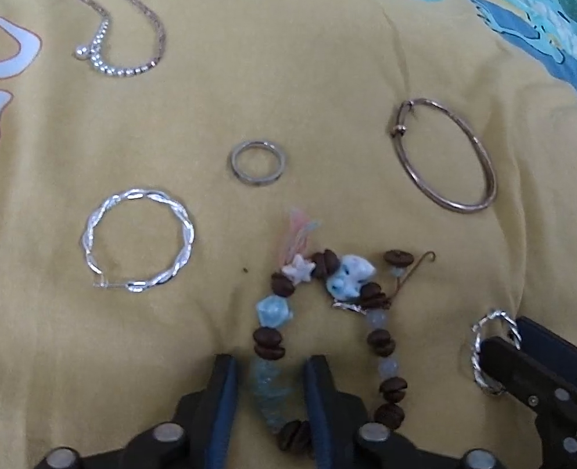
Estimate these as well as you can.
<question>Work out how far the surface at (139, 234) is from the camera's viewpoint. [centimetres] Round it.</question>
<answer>11</answer>
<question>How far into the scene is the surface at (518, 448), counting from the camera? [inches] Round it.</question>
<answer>4</answer>
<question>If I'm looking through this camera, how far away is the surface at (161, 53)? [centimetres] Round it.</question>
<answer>15</answer>
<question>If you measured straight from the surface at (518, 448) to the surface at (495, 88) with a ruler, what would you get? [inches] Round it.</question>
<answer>9</answer>
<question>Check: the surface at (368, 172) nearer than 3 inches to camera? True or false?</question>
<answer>false</answer>
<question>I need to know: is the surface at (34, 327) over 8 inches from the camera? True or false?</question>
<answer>false</answer>
